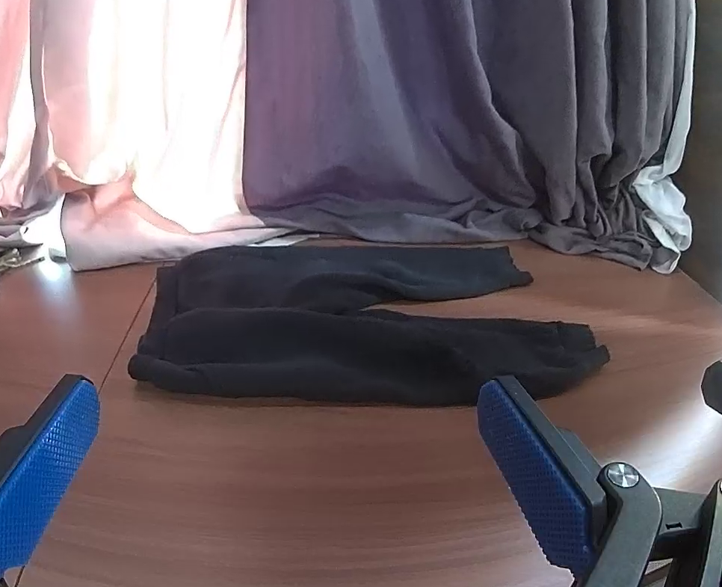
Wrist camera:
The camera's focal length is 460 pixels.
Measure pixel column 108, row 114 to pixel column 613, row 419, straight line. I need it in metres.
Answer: Pixel column 108, row 114 and pixel column 613, row 419 sit about 0.779 metres from each other.
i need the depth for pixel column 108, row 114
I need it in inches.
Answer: Pixel column 108, row 114 is at a depth of 22.4 inches.
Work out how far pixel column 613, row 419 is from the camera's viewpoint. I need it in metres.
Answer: The distance between the lens and pixel column 613, row 419 is 0.437 metres.
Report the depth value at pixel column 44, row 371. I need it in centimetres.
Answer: Pixel column 44, row 371 appears at a camera distance of 44.0 centimetres.
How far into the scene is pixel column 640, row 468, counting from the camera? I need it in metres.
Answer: Pixel column 640, row 468 sits 0.377 metres from the camera.
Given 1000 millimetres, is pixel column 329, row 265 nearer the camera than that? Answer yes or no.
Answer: Yes
